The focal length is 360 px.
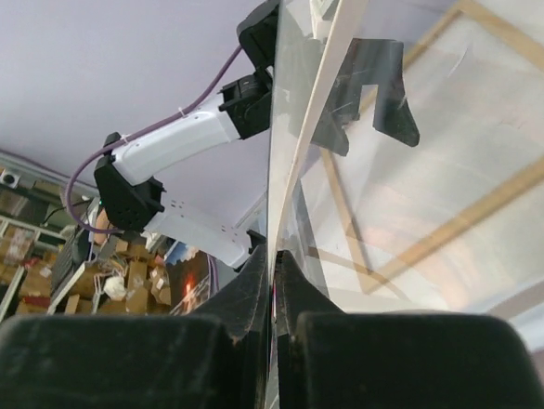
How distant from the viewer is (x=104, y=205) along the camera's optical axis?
1.829ft

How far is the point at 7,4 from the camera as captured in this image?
64.2 centimetres

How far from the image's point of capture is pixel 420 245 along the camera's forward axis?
0.565 metres

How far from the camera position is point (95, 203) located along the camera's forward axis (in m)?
0.927

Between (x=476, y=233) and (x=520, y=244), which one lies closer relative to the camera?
(x=520, y=244)

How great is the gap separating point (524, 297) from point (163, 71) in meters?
0.731

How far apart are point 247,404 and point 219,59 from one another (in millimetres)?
778

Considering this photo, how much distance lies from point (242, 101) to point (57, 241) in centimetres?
434.9

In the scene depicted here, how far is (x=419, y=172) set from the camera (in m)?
0.629

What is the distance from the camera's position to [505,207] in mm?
470

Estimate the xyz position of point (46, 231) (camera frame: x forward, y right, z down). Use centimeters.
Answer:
(408.3, -251.6, 30.7)

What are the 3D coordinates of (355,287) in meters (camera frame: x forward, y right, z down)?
(0.656, 0.151, 0.151)

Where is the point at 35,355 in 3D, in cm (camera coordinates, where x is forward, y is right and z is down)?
(3.1, -2.0, 1.3)

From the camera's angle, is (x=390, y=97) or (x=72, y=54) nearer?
(x=390, y=97)

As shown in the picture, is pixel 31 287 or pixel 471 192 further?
pixel 31 287

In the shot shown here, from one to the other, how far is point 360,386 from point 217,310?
0.055 m

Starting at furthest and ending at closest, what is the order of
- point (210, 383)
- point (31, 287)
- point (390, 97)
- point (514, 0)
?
point (31, 287) → point (514, 0) → point (390, 97) → point (210, 383)

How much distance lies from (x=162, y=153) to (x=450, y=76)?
513 millimetres

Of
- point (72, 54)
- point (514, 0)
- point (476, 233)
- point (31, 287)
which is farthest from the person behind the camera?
point (31, 287)

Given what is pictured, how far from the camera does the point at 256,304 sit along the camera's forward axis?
8.5cm

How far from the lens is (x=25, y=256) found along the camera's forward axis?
383.6 centimetres

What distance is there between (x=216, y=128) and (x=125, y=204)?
18.8cm

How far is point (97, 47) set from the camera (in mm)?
709
